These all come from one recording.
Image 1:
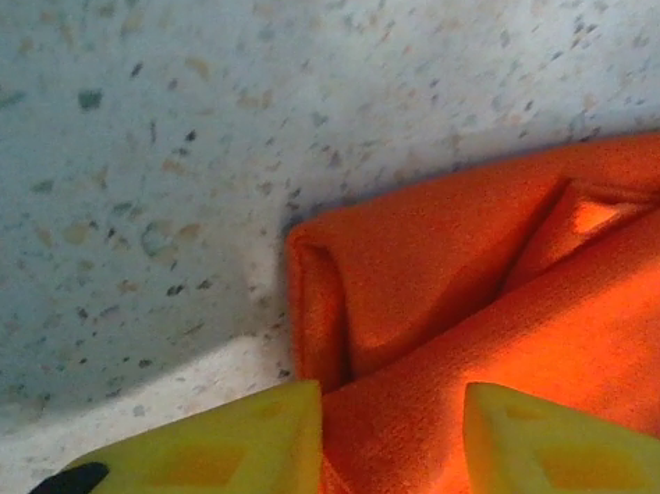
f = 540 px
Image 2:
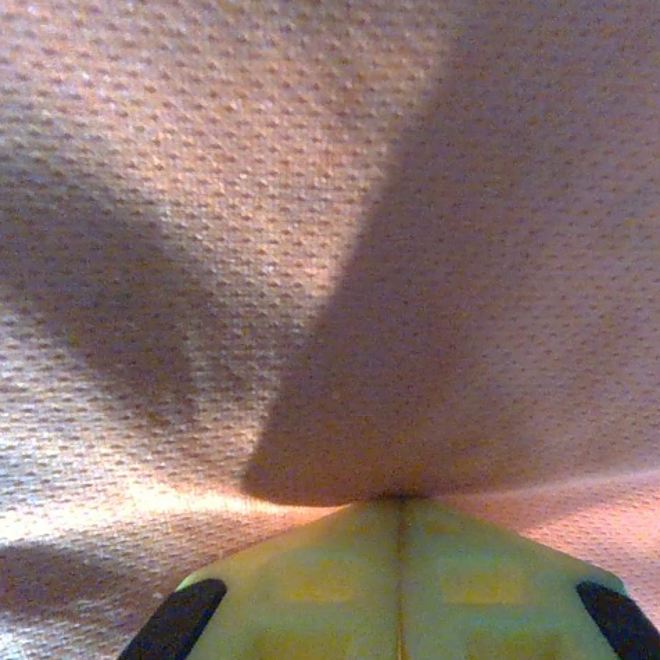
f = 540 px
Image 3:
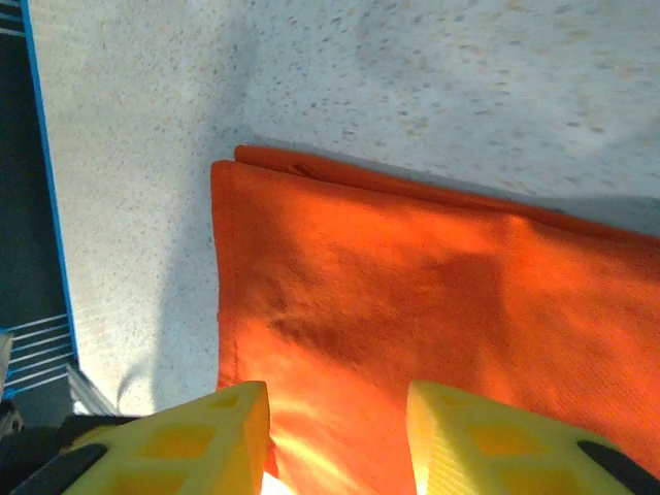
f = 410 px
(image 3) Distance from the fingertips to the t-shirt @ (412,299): 0.102 metres.
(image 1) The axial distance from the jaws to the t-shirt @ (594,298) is 0.037 metres.
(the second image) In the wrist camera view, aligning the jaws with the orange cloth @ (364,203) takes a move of 0.004 metres to the left and 0.057 metres up.
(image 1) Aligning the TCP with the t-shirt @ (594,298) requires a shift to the right.
